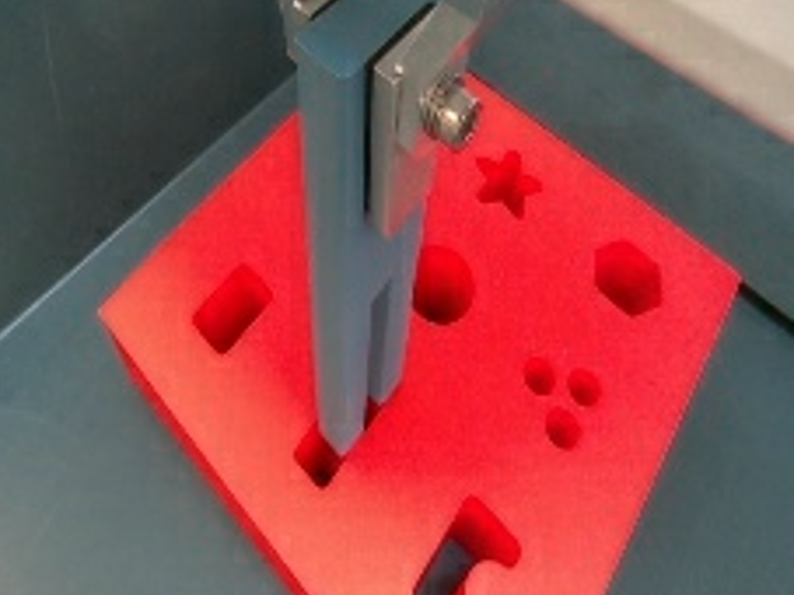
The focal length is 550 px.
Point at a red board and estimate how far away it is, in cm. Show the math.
Location: (564, 330)
Edge pixels: (276, 561), (637, 200)
Span in pixels = sqrt((637 - 276)**2 + (561 - 200)**2) = 511 px
Physical span ~ 23.2 cm
Distance = focal length * physical span / span in pixels = 550 * 23.2 / 511 = 25.0 cm
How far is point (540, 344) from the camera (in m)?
0.26
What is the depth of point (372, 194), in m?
0.14
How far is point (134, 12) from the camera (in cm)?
29.8
